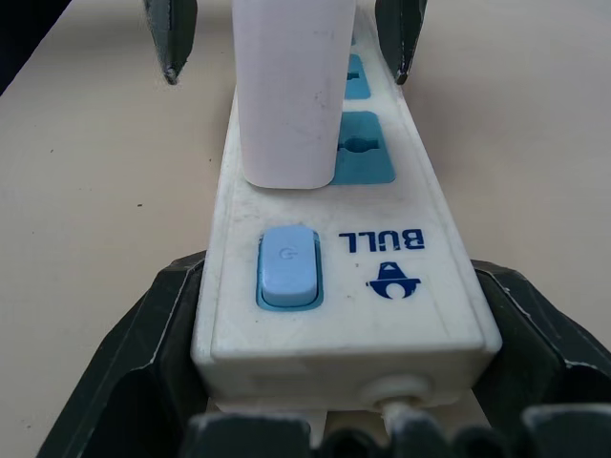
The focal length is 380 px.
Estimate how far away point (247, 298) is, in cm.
7.1
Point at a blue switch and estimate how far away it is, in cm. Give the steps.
Pixel: (287, 267)
Edges: (257, 267), (320, 267)
Size in pixels = 320 - 257 = 63 px
Actual size ≈ 1.2 cm
Distance from the camera = focal length · actual size / size in pixels = 380 · 1.2 / 63 = 7.2 cm
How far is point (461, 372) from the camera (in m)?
0.069
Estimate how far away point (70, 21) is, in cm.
24.2
